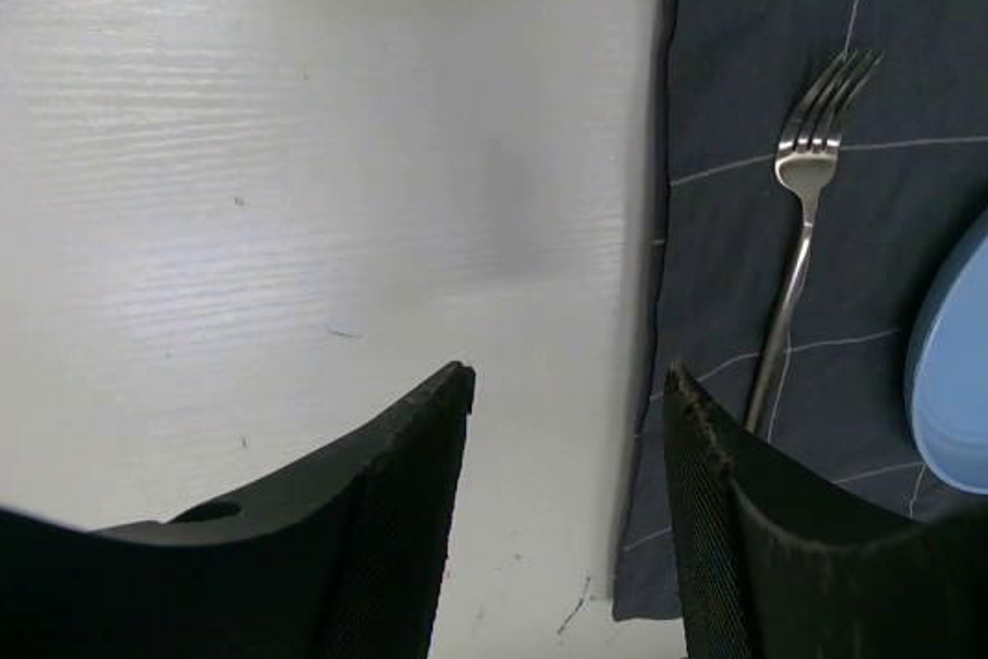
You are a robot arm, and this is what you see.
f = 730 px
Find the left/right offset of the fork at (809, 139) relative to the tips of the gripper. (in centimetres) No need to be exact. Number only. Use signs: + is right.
8
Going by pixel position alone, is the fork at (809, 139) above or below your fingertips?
above
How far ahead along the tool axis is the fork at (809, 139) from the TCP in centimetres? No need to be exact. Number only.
13
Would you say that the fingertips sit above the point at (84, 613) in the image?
yes
